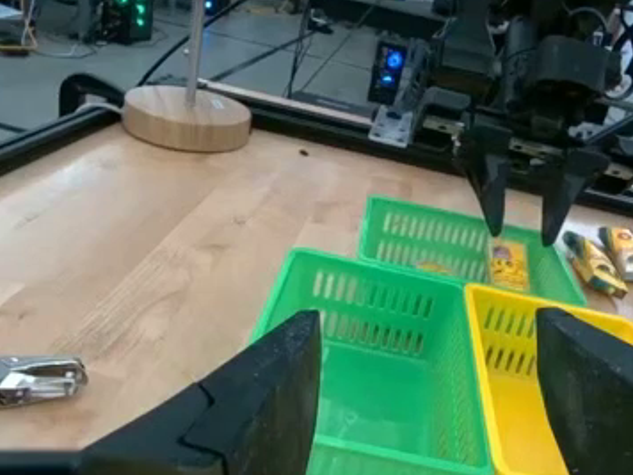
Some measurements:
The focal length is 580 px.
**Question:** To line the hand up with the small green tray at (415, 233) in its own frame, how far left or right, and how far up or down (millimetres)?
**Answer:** 25 mm right / 110 mm down

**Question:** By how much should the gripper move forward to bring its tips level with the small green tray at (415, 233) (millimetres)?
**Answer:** 350 mm

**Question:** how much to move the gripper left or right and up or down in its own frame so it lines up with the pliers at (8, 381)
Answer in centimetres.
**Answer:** 18.3 cm left / 10.5 cm down

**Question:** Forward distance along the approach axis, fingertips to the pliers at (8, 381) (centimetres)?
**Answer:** 13.3 cm

